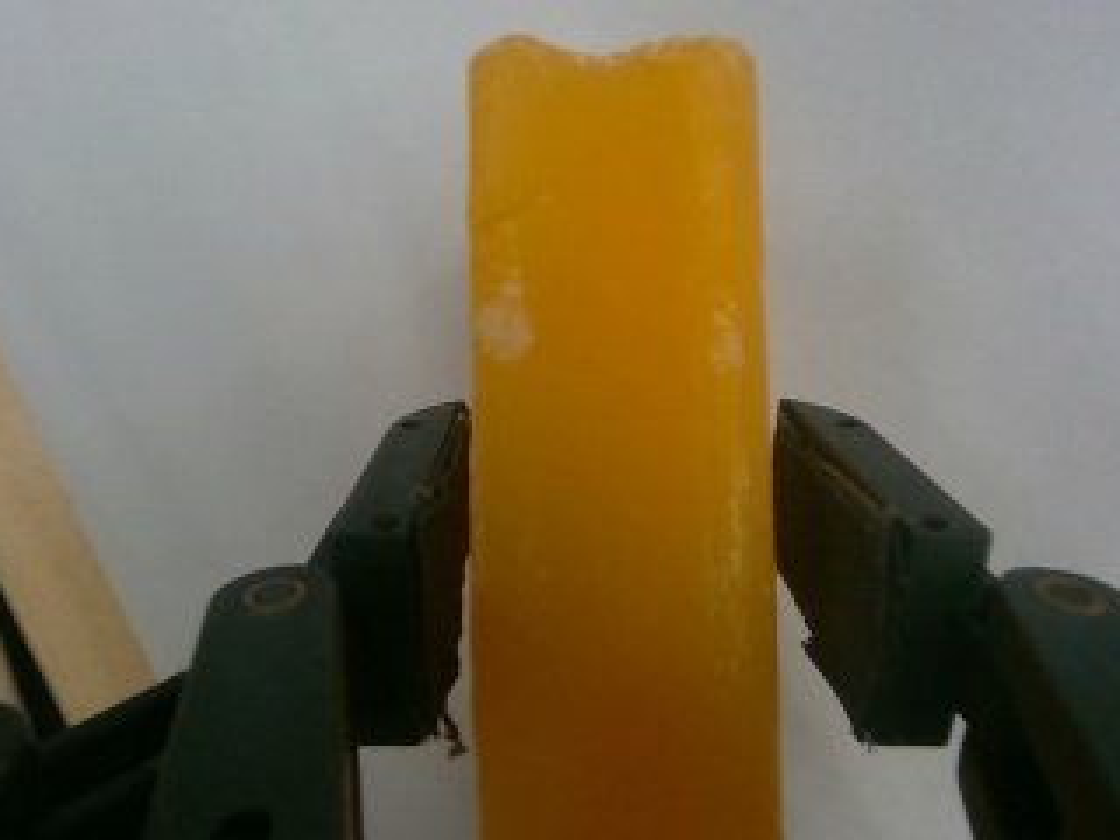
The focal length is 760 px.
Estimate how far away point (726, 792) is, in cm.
7.4
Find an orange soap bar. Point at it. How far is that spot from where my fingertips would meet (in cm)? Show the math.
Where the fingertips would meet: pixel (619, 463), depth ≈ 11.2 cm
Orange soap bar: pixel (624, 568), depth ≈ 7.5 cm
Forward = object depth − fingertip depth = 7.5 − 11.2 = -3.7 cm
Right of the fingertips ≈ -0.2 cm
Down from the fingertips ≈ 0.8 cm
Straight-line distance = √(forward² + right² + down²) = √((-3.7)² + (-0.2)² + 0.8²) = 3.8 cm
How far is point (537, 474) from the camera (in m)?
0.08
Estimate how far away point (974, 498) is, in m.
0.13
